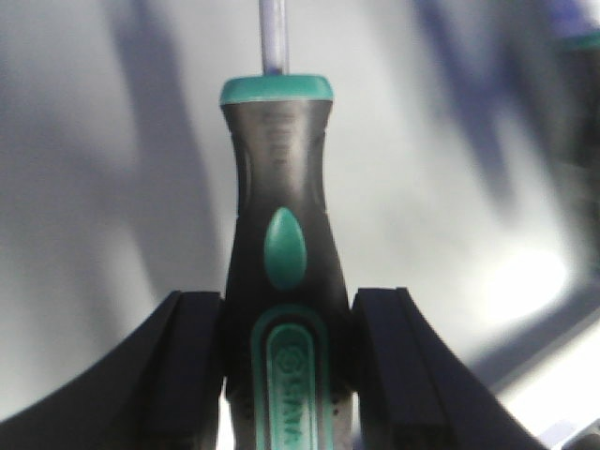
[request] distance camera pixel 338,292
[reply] ~10.3 cm
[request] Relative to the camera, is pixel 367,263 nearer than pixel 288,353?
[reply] Nope
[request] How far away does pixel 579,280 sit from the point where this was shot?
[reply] ~27.8 cm
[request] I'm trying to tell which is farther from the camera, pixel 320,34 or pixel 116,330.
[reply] Pixel 320,34
